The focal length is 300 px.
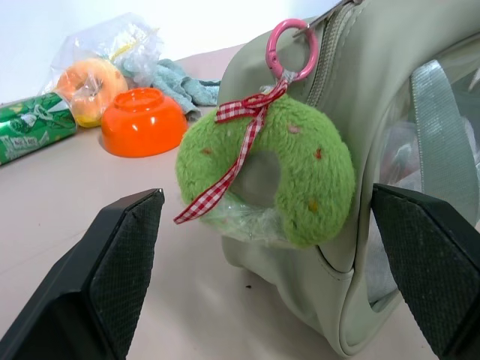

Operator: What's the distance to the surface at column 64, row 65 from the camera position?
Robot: Around 38.2 centimeters
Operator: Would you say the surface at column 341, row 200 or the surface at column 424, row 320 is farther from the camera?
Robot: The surface at column 341, row 200
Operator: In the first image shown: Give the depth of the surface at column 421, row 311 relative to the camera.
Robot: Around 7.3 centimeters
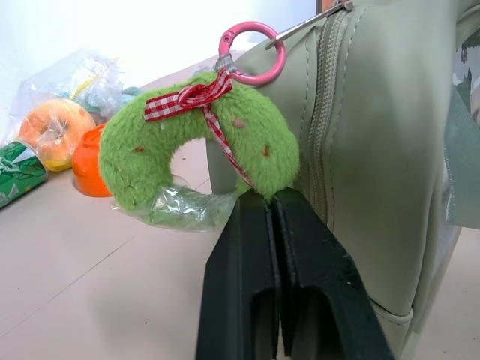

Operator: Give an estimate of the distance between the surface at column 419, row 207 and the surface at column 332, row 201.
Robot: Around 2.7 centimeters
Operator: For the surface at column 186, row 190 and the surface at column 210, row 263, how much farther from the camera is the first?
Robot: Around 4.3 centimeters
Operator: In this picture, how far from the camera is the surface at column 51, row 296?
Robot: Around 22.2 centimeters
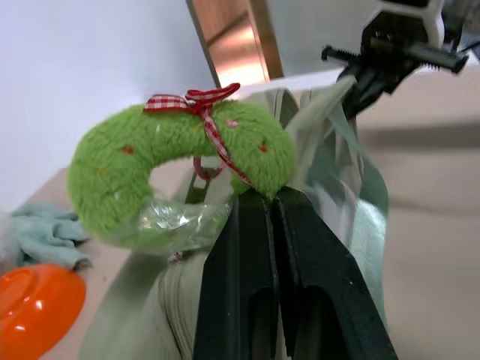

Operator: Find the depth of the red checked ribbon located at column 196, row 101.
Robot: Around 9.7 centimeters
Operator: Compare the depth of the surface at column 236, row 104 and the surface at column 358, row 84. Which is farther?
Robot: The surface at column 358, row 84
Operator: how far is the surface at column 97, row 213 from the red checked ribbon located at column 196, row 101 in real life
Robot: Around 4.6 centimeters
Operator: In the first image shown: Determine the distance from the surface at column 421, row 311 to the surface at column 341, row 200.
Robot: Around 3.5 centimeters
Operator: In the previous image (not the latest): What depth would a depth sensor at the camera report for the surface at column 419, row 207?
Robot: Around 8.3 centimeters
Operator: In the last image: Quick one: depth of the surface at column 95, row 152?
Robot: Around 8.9 centimeters
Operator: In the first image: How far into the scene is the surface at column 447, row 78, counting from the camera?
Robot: Around 10.9 centimeters
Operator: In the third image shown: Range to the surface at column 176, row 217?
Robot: Around 9.7 centimeters
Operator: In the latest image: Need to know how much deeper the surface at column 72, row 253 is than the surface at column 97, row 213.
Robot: Around 26.9 centimeters
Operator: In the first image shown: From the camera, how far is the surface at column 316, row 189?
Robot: Around 9.2 centimeters
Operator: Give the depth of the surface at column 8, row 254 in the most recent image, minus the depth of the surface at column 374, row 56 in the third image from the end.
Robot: 25.3 centimeters
